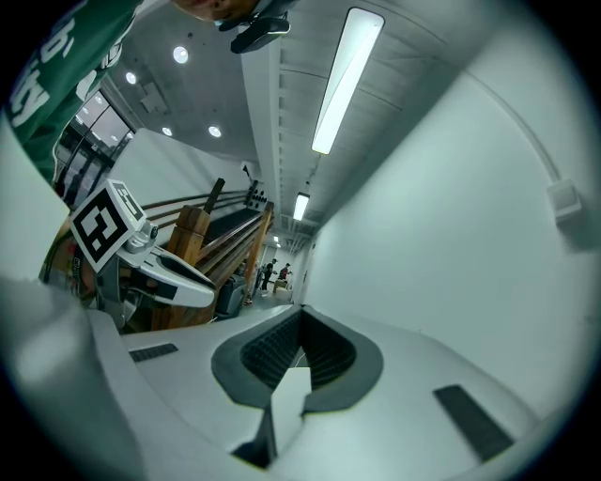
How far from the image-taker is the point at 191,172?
1998 millimetres

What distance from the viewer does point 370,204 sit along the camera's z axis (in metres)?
1.17

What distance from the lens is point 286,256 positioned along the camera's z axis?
13.413 ft

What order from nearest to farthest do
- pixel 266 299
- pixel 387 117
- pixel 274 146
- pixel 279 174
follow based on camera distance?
pixel 387 117
pixel 274 146
pixel 279 174
pixel 266 299

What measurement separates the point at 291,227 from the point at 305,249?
0.72 m

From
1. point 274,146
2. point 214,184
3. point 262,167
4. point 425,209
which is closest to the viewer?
point 425,209

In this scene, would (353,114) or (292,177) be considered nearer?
(353,114)

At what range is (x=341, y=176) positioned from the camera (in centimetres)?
196.0

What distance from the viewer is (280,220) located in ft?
12.38

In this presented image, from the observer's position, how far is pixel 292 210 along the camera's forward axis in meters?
3.67

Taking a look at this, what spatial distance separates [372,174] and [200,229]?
157.7cm

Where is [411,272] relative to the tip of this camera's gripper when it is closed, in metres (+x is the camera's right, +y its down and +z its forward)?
(0.521, 0.114, 0.446)

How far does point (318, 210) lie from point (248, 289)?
233.5 centimetres

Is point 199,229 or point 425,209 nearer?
point 425,209

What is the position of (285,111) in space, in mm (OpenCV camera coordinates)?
(-178, -1309, 1171)

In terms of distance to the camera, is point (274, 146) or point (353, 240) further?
point (274, 146)

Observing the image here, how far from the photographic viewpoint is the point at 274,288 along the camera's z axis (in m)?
3.91

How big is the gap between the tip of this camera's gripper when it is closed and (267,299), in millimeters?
3824

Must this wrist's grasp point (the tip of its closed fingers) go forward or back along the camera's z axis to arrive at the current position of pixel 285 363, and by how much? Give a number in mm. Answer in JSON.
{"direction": "back", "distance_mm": 31}

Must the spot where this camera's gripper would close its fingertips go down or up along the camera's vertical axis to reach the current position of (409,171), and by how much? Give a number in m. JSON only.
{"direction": "up", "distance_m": 0.463}

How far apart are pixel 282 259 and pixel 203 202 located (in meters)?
2.52

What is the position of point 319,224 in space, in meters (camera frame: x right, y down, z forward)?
(0.442, -0.330, 3.495)

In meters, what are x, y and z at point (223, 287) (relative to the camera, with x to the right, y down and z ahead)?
(-1.140, 0.727, 1.840)

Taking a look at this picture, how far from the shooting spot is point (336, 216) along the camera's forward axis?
7.308ft

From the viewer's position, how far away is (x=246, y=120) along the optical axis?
2.05 m

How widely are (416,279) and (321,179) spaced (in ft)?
6.57

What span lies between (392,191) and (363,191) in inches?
20.74
